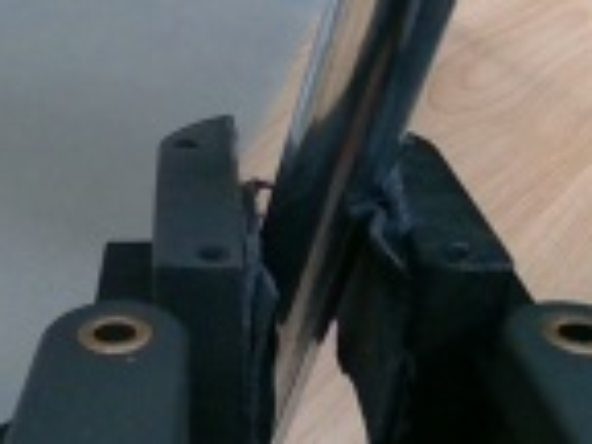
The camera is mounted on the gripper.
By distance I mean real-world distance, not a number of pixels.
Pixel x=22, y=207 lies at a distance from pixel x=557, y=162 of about 0.17 m.
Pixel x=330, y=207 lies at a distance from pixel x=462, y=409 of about 0.02 m.
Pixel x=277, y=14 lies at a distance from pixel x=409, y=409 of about 0.25 m.
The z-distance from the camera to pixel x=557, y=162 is 0.29 m.
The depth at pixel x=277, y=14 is 0.31 m.
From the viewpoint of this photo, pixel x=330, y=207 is 0.09 m away.
